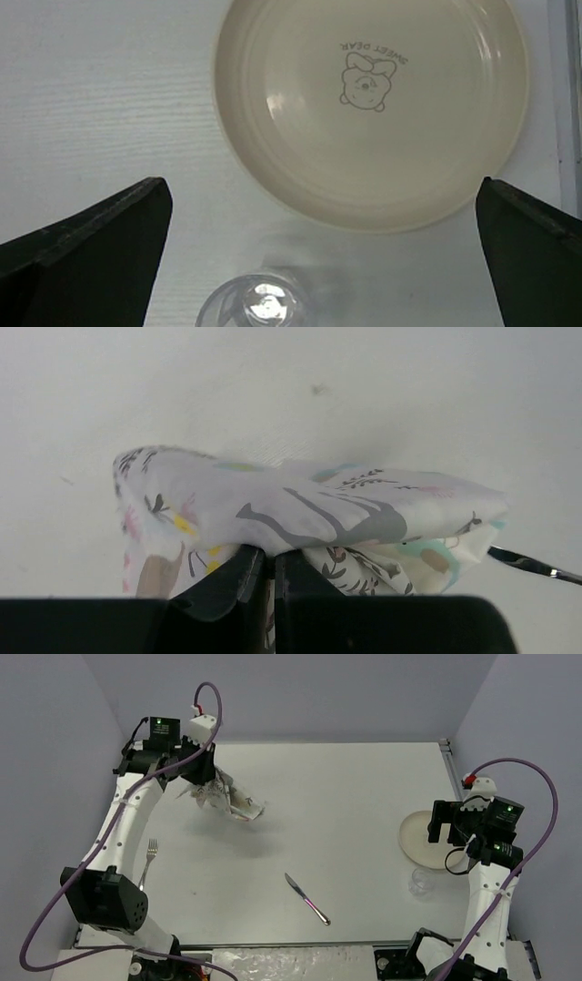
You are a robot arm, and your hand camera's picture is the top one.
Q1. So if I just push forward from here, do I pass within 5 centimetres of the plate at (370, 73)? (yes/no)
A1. No.

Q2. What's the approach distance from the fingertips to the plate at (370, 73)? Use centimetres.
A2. 16.3

